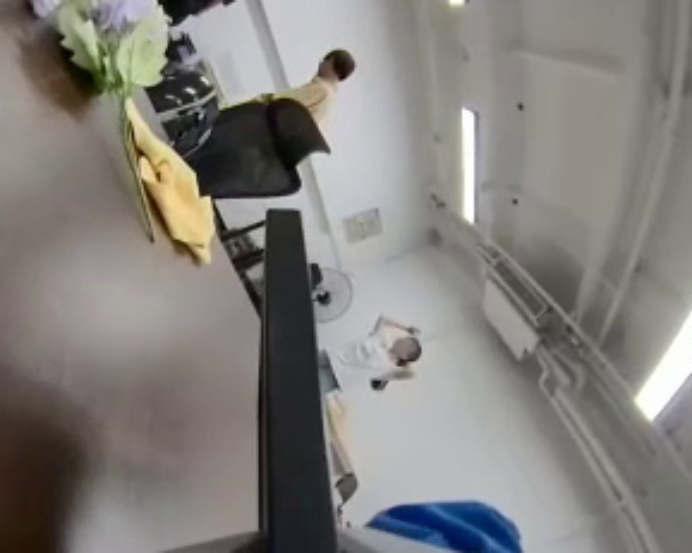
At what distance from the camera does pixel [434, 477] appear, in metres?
3.20 m
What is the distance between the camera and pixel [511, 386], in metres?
3.86 m
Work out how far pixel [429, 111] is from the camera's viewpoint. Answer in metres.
4.71 m
